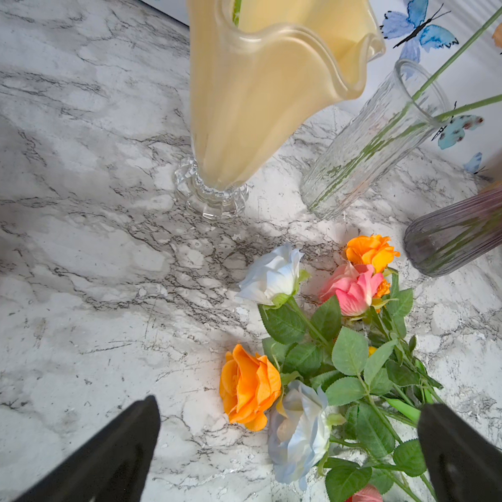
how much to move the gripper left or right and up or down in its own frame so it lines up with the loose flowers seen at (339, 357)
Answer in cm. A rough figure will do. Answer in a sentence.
In the gripper's frame, pointing the fingers straight at the loose flowers seen at (339, 357) calls for a shift of 5 cm to the right and 13 cm down.
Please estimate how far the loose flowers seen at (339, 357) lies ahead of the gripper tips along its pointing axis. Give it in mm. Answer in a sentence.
The approach depth from the fingertips to the loose flowers seen at (339, 357) is about 148 mm.
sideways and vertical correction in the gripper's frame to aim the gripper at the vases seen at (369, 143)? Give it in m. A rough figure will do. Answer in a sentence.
The sideways and vertical offset from the gripper's axis to the vases seen at (369, 143) is 0.09 m to the right and 0.05 m up.
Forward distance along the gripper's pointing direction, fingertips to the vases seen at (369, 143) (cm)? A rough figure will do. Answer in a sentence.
The approach-axis offset between the TCP and the vases seen at (369, 143) is 27 cm.
